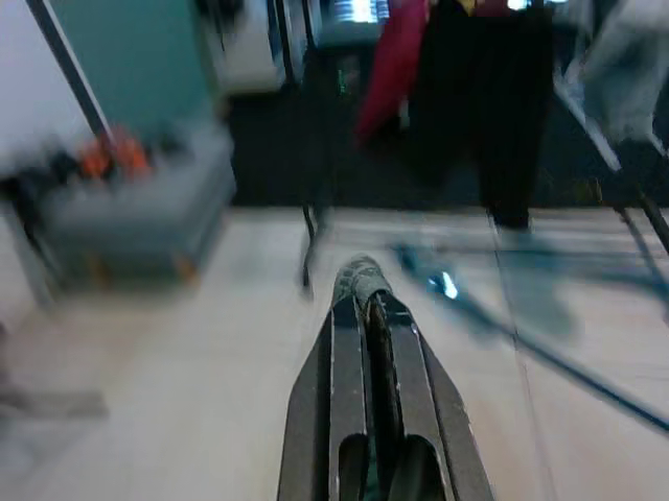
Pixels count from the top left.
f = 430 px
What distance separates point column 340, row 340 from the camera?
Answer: Its depth is about 8.4 cm.
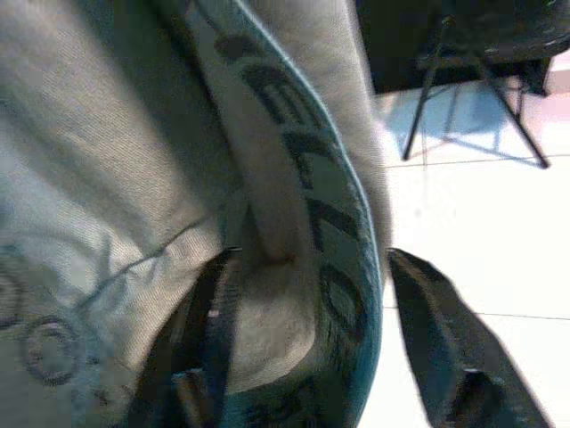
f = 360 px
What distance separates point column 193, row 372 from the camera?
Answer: Its depth is about 7.2 cm.
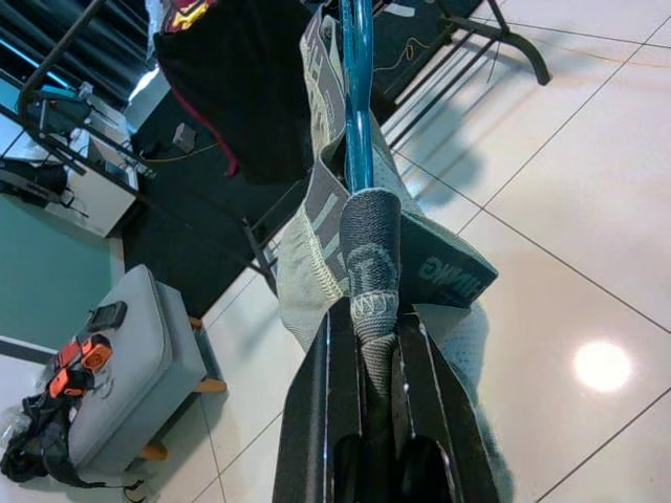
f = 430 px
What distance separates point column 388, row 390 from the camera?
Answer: Its depth is about 7.9 cm.
